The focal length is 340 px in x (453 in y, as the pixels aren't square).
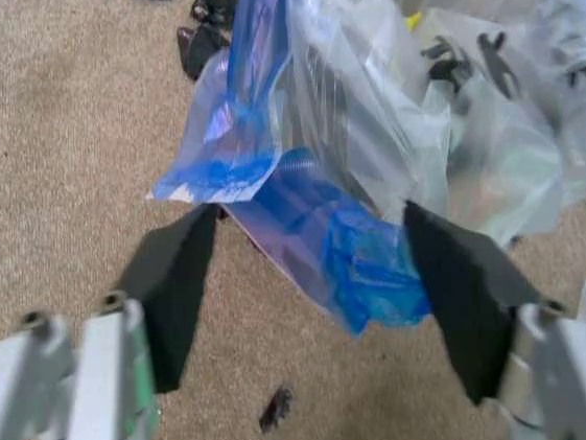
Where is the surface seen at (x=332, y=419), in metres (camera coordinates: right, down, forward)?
(0.044, 0.164, 0.371)

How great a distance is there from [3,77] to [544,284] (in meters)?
0.730

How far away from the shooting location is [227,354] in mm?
358

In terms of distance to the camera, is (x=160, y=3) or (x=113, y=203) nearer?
(x=113, y=203)

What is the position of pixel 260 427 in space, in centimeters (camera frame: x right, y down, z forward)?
(-3.3, 16.1, 34.7)

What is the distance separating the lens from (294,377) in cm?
37.1

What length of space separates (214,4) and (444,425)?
0.501 metres

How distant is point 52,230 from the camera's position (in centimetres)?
33.9

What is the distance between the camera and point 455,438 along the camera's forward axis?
0.405 metres

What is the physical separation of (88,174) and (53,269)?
0.272ft

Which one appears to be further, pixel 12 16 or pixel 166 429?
pixel 12 16

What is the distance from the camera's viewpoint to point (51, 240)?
33.7 centimetres

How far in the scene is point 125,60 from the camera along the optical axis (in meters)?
0.410

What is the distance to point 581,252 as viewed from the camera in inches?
21.57

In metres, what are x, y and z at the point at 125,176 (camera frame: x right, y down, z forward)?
(-0.188, -0.037, 0.376)

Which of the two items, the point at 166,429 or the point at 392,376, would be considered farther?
the point at 392,376

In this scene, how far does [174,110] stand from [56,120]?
0.127 m

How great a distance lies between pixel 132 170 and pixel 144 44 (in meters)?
0.132

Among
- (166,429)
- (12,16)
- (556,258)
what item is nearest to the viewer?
(166,429)

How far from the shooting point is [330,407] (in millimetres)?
374

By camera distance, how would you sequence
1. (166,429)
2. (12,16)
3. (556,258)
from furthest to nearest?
(556,258) → (12,16) → (166,429)

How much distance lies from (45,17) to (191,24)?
6.70 inches

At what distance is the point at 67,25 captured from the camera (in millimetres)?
399
